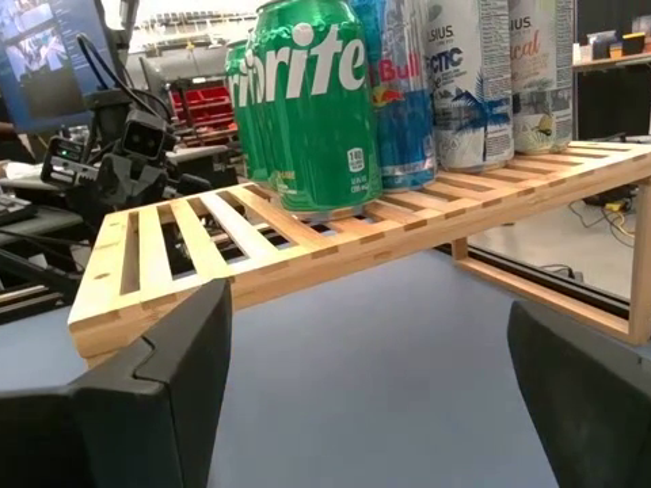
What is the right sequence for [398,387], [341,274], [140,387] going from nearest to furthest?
[140,387] < [341,274] < [398,387]

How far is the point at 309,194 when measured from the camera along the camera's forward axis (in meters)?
0.264

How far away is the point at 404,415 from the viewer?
31.8cm

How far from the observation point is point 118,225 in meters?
0.345

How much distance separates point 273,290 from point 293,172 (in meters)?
0.080

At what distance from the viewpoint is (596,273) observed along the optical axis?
2.085 m

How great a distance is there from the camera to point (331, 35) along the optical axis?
23.6 cm

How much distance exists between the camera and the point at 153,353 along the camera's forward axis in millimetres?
72

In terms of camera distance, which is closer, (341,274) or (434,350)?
(341,274)

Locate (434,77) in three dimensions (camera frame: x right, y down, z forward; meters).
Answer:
(0.080, -0.121, 0.315)

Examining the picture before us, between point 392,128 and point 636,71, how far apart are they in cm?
462.3

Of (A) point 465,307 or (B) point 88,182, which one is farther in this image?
(B) point 88,182

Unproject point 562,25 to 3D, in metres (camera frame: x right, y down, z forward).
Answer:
(0.178, -0.165, 0.319)

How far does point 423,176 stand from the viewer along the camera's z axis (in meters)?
0.306

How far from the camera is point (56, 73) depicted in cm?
120.1

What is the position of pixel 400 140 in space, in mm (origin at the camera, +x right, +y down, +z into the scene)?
(52, -71, 298)

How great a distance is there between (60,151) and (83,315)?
439mm

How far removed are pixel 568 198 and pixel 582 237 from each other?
2.600 meters

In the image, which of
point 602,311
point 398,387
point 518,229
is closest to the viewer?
point 398,387

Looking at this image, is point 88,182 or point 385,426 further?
point 88,182

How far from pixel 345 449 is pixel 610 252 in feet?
8.230

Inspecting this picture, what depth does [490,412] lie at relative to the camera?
30.7 centimetres

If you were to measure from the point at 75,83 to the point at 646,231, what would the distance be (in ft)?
4.227
